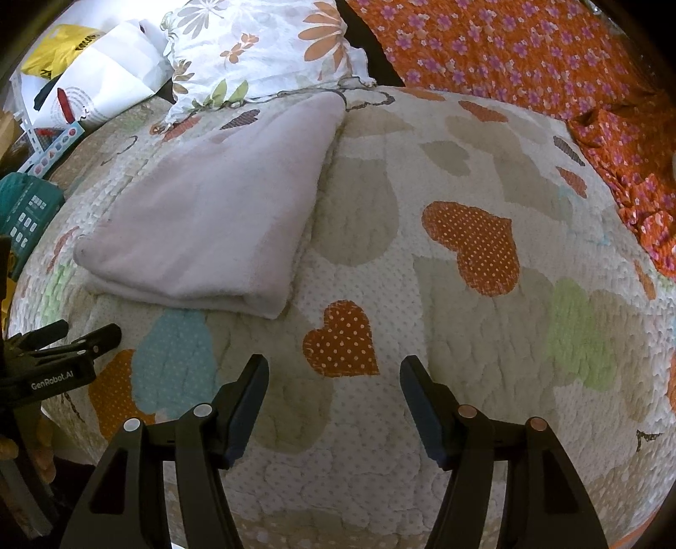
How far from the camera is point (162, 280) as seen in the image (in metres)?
0.14

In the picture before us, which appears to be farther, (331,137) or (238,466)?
(331,137)

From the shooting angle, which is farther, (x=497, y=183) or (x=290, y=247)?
(x=497, y=183)

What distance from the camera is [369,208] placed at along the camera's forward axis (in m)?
0.19

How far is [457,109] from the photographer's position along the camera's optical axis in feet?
0.97

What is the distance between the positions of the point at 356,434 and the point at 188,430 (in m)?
0.08

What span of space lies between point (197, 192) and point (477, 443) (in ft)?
0.70

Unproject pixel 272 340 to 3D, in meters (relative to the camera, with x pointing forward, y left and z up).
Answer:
(0.141, 0.035, -0.028)

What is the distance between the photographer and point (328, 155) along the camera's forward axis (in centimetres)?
23.4

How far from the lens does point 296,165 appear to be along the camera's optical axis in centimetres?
15.7

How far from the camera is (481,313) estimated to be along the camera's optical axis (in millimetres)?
143

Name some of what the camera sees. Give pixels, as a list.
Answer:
- floral pillow (262, 47)
- white bag (102, 85)
- orange flowered cloth (528, 59)

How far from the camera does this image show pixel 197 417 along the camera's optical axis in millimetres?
67

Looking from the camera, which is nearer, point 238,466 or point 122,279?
point 238,466

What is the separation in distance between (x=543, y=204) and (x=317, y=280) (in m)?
0.25

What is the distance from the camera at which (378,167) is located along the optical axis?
223 mm

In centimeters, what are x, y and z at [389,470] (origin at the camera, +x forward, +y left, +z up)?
(10.1, -2.6, -8.6)

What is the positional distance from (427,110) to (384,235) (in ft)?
0.88
